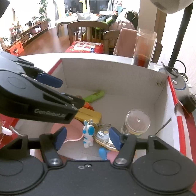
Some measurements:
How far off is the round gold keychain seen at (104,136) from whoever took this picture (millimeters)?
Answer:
It's roughly 210mm from the lens.
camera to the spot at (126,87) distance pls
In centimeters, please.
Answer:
Close to 28.9cm.
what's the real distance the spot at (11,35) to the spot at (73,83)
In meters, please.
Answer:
Approximately 3.232m.
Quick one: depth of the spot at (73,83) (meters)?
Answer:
The spot at (73,83) sits about 0.319m away.
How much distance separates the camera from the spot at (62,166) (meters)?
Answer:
It's 0.050m away.
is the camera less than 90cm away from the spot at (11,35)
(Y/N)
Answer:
N
